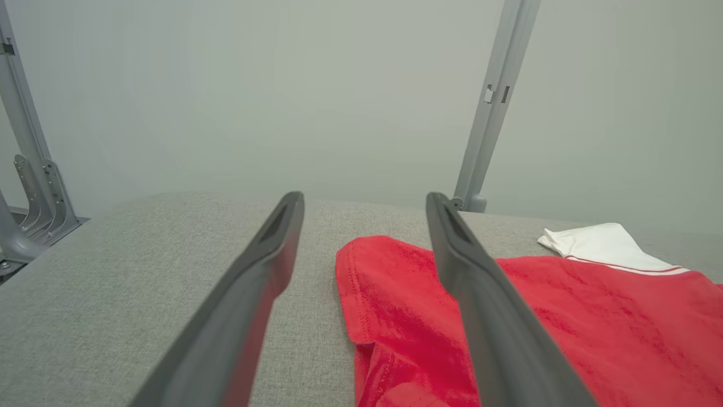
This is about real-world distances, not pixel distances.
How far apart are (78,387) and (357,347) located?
0.184 metres

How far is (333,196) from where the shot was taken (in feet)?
2.480

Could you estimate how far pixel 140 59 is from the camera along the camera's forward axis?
1.957 ft

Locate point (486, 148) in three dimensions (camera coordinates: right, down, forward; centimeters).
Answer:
(28.6, -12.7, 70.2)

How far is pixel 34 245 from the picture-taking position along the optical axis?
676mm

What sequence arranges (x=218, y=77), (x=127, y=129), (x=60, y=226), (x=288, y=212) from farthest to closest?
(x=60, y=226) → (x=127, y=129) → (x=218, y=77) → (x=288, y=212)

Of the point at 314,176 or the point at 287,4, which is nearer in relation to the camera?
the point at 287,4

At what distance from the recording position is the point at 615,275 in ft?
0.958

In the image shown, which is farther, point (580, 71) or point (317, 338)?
point (580, 71)

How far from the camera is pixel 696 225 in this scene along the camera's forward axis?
2.603 feet

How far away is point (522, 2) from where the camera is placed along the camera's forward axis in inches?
21.90

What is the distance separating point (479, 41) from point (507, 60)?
76 mm

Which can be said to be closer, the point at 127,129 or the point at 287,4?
the point at 287,4

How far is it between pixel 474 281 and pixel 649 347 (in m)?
0.285

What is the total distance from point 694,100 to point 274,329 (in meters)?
0.938

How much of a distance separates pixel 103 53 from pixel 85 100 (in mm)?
123

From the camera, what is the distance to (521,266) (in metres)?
0.307

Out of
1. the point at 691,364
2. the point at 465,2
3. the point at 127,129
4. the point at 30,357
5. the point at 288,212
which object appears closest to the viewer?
the point at 288,212

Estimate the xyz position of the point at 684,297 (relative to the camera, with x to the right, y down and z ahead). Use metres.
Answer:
(0.329, 0.097, 0.310)

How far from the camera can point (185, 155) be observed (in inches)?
27.68

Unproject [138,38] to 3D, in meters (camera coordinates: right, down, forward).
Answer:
(-0.445, -0.328, 0.576)

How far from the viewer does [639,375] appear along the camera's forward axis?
22.9 cm

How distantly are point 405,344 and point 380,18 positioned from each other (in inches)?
22.14
